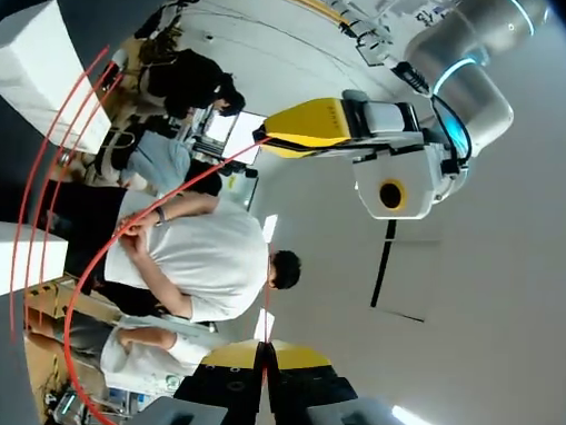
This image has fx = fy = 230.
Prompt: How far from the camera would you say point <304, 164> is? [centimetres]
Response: 457.1

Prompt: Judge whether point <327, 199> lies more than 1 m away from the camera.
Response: yes

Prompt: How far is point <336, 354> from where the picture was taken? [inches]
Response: 75.2

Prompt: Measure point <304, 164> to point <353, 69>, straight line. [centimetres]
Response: 241.4

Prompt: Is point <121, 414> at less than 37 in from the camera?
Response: no

